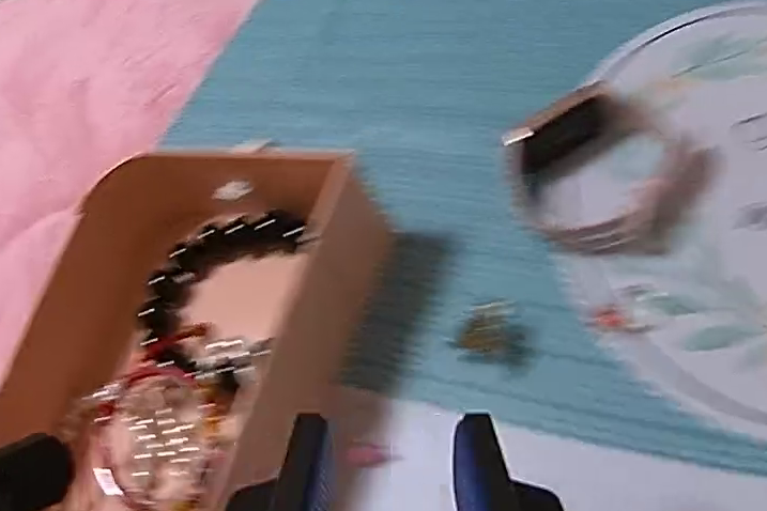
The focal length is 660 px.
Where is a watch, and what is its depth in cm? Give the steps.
Position in the image: (563, 137)
Edges: (521, 124), (668, 222)
Apparent size = √((668 − 521)² + (222 − 124)²) = 177 px
Actual size ≈ 6.5 cm
Depth = focal length × actual size ÷ apparent size = 660 × 6.5 ÷ 177 = 24.2 cm
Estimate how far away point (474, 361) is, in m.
0.222
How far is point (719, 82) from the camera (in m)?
0.243
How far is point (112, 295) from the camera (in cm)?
28.4
